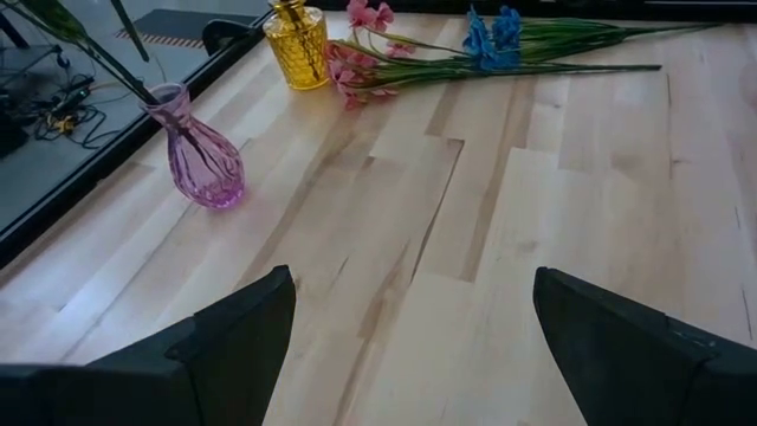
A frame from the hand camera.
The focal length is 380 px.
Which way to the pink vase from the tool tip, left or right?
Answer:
left
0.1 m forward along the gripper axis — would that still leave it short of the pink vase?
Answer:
yes
